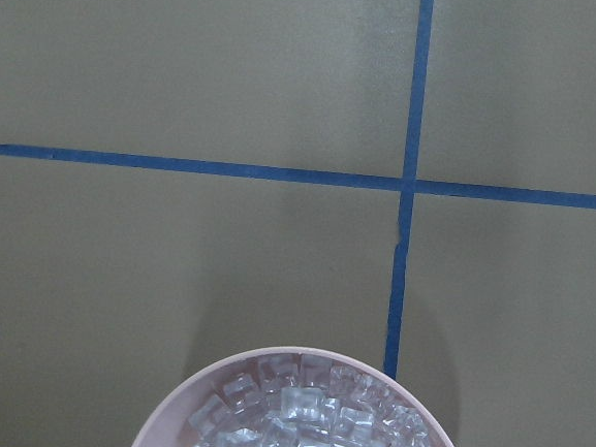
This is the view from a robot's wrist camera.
I'm about to grab the ice near [301, 402]. How wide is it (cm)? Reply in plain English.
Answer:
I'd put it at 2.4 centimeters.
What's the distance to the ice near [301, 402] from the camera position (cm)? Reply in plain English.
Answer:
Roughly 28.7 centimeters from the viewpoint.
